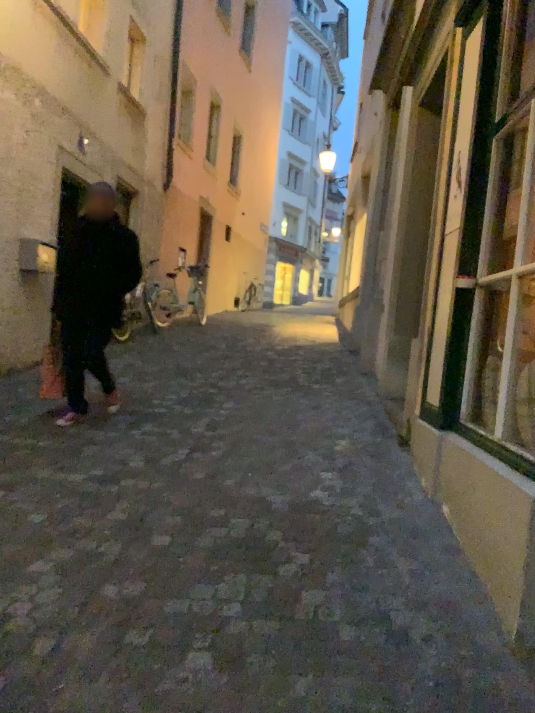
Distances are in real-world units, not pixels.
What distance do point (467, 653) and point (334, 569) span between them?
63cm

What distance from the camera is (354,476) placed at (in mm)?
3650

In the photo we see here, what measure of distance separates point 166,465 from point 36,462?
0.74 metres

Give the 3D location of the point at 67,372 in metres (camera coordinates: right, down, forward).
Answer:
(-1.39, 0.11, 4.32)

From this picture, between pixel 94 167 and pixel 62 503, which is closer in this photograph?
pixel 62 503

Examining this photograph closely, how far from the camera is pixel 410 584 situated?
8.11 ft

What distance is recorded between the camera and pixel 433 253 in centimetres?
354

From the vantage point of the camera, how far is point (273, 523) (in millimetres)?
2968

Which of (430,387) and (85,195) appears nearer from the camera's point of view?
(430,387)

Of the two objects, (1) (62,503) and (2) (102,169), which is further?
(2) (102,169)

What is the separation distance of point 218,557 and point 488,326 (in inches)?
67.7

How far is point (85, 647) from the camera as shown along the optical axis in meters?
2.00

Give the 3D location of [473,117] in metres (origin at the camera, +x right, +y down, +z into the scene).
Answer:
(1.11, -1.29, 3.33)

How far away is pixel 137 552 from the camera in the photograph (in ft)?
8.67

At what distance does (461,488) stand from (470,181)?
1632 millimetres

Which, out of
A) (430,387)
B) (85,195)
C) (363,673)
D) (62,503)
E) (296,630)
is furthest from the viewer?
(85,195)

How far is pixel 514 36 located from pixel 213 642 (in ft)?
10.1

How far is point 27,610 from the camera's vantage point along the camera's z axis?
2180 millimetres

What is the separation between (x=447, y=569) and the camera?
261 centimetres

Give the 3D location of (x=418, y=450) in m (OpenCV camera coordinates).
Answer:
(0.89, 0.56, 3.66)

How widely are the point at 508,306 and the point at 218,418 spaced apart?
247cm

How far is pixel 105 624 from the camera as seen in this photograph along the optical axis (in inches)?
83.7

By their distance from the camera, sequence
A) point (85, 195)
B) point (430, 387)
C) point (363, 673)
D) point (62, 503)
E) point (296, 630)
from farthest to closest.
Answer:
point (85, 195) → point (430, 387) → point (62, 503) → point (296, 630) → point (363, 673)
